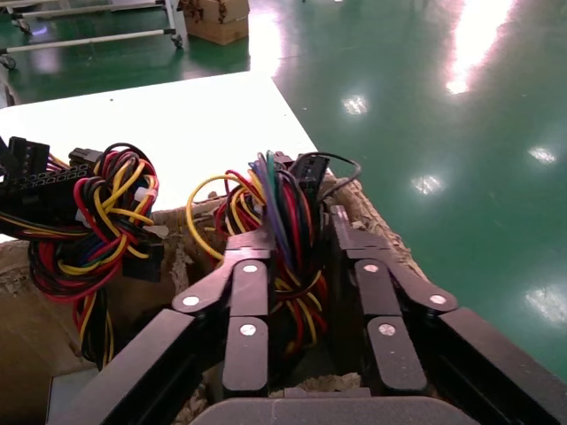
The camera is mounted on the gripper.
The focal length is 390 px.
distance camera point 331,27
290 centimeters
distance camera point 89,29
292 centimeters
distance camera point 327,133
198 centimeters
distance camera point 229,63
251 centimeters
